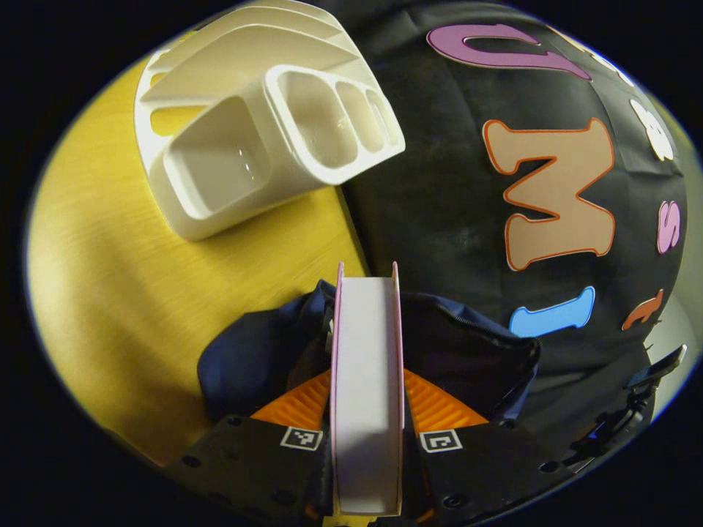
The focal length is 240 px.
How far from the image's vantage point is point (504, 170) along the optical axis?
1.043 feet

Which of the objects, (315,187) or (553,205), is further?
(553,205)

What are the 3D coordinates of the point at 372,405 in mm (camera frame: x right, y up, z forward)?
(8, -75, 89)

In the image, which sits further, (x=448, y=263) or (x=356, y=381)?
(x=448, y=263)

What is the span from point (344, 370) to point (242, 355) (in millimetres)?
109

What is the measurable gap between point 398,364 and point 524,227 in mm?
423

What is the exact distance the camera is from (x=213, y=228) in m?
0.148

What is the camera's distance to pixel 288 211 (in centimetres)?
30.8

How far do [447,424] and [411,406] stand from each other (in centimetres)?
2.2

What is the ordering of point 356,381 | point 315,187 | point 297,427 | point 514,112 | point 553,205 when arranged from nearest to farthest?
1. point 297,427
2. point 356,381
3. point 315,187
4. point 514,112
5. point 553,205

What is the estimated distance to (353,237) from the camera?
0.510 metres

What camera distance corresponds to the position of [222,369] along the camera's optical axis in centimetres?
14.7

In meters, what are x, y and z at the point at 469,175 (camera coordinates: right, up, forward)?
(0.209, 0.183, 0.356)

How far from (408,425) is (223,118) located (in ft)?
0.664

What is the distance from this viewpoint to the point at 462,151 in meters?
0.338

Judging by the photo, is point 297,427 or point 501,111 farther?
point 501,111

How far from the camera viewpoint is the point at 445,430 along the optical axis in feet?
0.198

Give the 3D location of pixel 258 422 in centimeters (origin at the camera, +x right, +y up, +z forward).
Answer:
(-3.8, -6.9, 6.5)

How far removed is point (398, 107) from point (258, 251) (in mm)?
375

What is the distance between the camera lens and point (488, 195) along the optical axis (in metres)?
0.361

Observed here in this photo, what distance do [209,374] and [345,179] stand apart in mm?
187

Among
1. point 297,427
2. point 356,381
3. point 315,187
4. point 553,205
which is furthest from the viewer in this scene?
point 553,205

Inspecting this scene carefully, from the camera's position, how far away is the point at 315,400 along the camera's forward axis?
95mm
